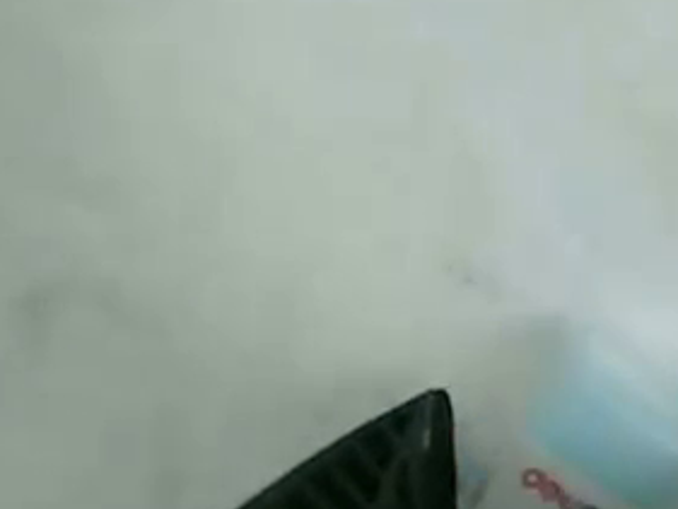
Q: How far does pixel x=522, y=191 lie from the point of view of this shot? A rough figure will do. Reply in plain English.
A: Pixel x=522, y=191 appears at a camera distance of 0.13 meters.
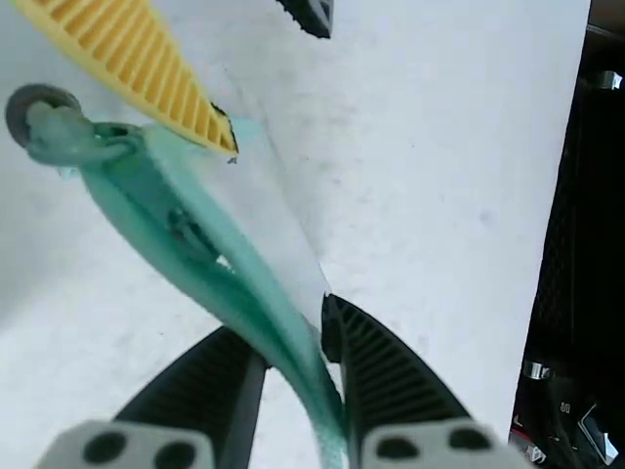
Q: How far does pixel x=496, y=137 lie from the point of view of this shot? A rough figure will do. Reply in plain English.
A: Pixel x=496, y=137 appears at a camera distance of 0.43 meters.
